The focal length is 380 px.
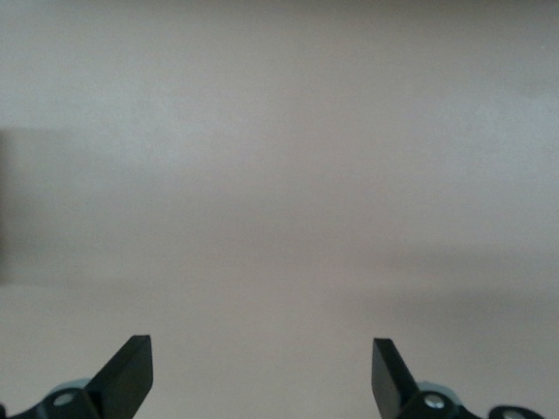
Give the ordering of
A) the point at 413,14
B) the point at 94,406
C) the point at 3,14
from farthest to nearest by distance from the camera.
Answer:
the point at 3,14 → the point at 413,14 → the point at 94,406

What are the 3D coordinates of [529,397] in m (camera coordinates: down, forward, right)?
(0.302, 0.583, 0.402)

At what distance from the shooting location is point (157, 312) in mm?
609

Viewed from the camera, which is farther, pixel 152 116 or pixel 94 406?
pixel 152 116

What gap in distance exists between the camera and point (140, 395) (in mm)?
140

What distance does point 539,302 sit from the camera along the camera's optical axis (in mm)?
567

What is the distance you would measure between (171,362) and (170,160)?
32.9 cm

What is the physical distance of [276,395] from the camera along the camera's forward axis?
61.1cm

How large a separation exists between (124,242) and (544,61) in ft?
2.265

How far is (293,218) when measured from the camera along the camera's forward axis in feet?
1.896

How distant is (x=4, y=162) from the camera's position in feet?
1.963

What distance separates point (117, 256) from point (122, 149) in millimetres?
170

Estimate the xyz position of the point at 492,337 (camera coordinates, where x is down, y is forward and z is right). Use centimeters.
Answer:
(20.2, 57.8, 33.7)

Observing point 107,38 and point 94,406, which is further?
point 107,38

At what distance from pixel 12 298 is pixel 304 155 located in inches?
20.90

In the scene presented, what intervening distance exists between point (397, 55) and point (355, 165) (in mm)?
172

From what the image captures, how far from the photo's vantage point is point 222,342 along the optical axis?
607 mm

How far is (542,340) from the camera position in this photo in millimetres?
573

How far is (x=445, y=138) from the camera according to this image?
21.67 inches

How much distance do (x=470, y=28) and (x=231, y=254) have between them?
490mm

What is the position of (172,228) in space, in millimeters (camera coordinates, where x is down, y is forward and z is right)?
(30, 592, -167)

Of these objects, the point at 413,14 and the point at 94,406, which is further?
the point at 413,14

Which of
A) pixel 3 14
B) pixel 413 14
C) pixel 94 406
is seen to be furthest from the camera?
pixel 3 14
